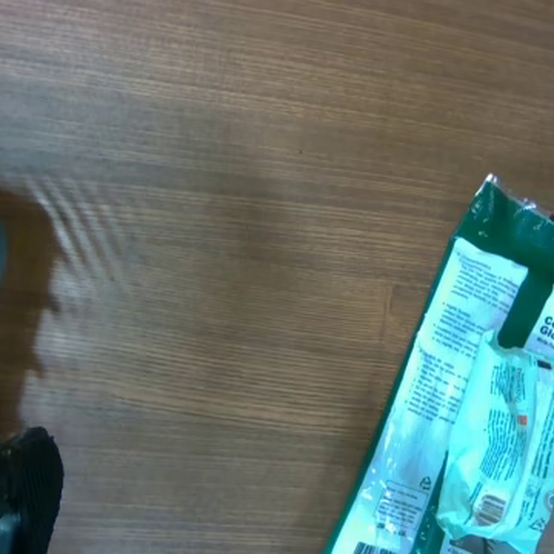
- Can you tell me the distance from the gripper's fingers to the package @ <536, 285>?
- 10.4 inches
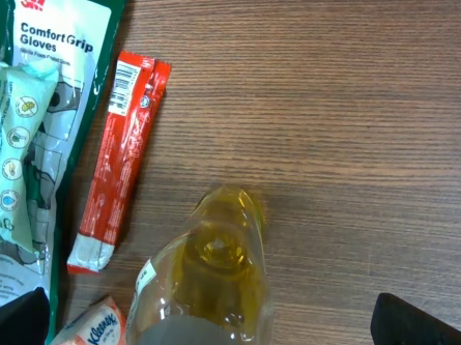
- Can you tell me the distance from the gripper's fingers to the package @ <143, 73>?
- 6.3 inches
